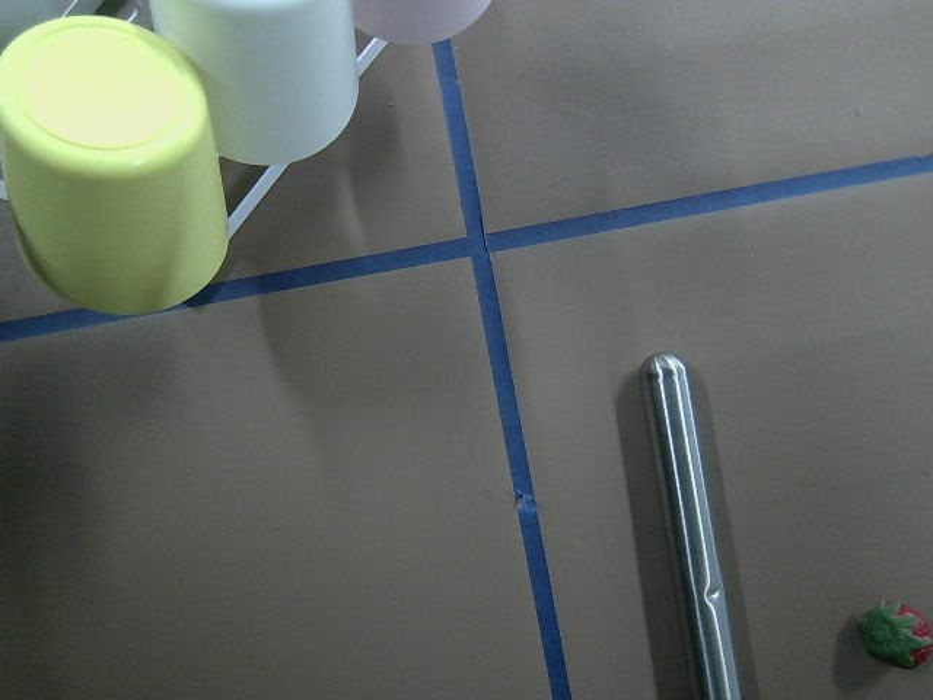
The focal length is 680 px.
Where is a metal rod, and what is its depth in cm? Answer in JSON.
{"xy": [668, 401], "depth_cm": 33.1}
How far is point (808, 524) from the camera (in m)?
0.35
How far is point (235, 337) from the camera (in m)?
0.34
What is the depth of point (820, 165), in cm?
34.8
